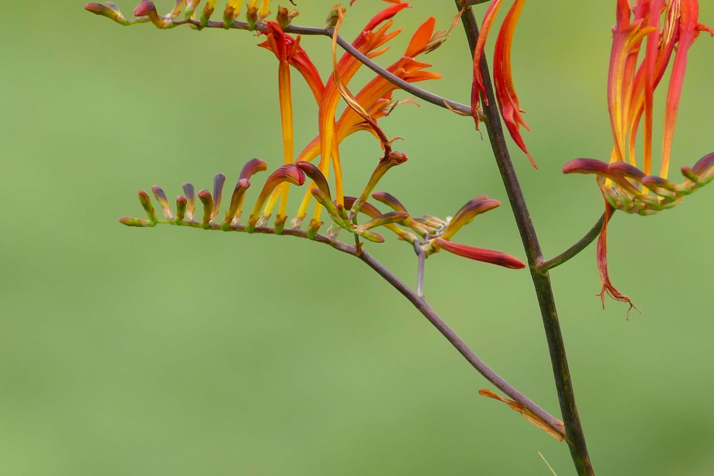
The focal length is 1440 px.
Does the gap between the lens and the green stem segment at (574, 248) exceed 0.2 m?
yes
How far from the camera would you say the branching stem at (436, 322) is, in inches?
14.8
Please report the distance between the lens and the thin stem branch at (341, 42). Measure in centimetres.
37.4
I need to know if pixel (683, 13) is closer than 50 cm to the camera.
yes
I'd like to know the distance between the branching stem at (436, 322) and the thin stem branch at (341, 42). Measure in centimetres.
7.7
